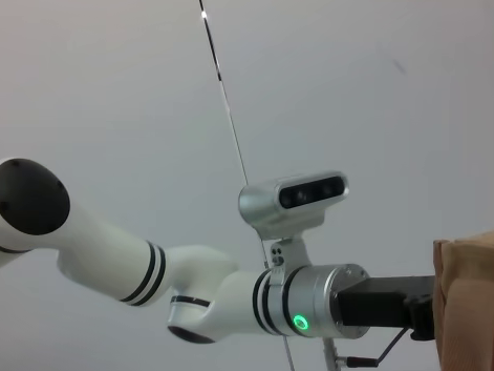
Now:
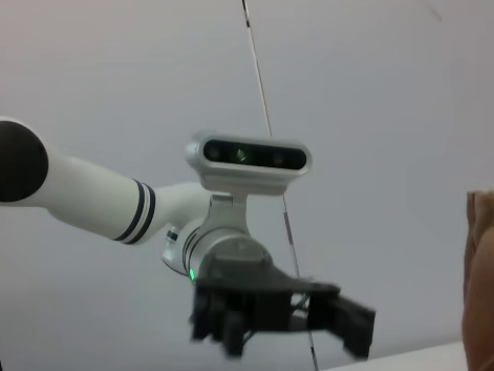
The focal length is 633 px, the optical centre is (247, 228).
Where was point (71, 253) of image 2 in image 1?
[54, 313]
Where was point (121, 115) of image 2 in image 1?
[101, 174]
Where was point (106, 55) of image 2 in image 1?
[85, 117]
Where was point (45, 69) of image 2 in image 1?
[25, 134]
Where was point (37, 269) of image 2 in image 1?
[20, 331]
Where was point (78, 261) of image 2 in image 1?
[61, 320]
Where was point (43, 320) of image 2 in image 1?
out of view
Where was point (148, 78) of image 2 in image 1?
[126, 138]
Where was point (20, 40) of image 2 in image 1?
[0, 106]
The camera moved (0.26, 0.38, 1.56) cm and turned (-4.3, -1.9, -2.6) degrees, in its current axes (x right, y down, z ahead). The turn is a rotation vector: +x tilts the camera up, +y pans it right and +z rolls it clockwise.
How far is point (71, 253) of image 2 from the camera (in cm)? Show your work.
Match in image 1: (54, 313)
Lens distortion: small
Corrected for the turn = (54, 313) rotated by (4.3, 1.9, 2.6) degrees = (75, 256)
Shift in x = 75 - 71 = 4 px, too small to triangulate
Depth by eye: about 83.4 cm
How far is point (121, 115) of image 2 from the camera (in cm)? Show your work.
Match in image 1: (101, 174)
Lens distortion: small
Corrected for the turn = (101, 174) rotated by (4.3, 1.9, 2.6) degrees = (125, 120)
Shift in y = 120 - 115 = 5 px, too small to triangulate
Depth by eye: about 82.1 cm
